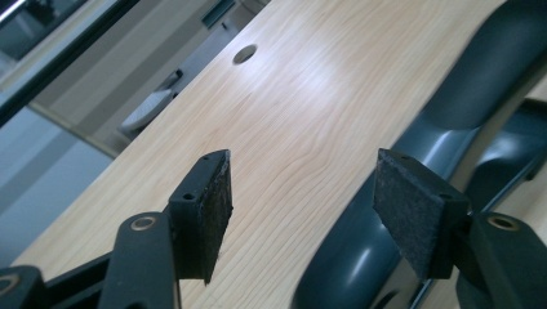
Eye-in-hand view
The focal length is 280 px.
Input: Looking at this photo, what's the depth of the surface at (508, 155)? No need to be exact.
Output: Around 18 centimetres.
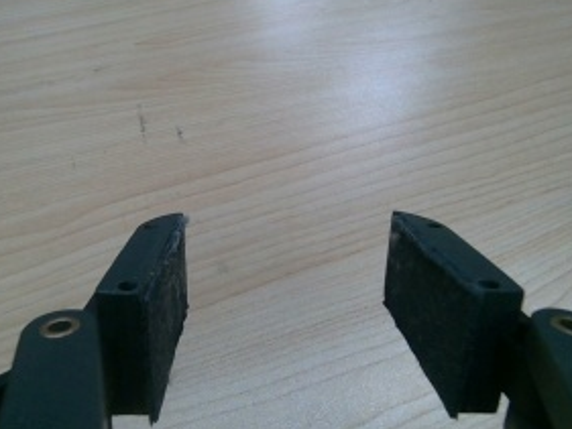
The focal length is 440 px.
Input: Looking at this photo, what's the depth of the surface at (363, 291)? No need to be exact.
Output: Around 20 centimetres.
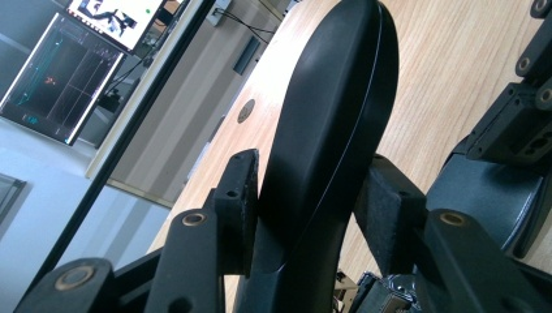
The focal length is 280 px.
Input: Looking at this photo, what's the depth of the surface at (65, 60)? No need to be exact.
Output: Around 153 centimetres.
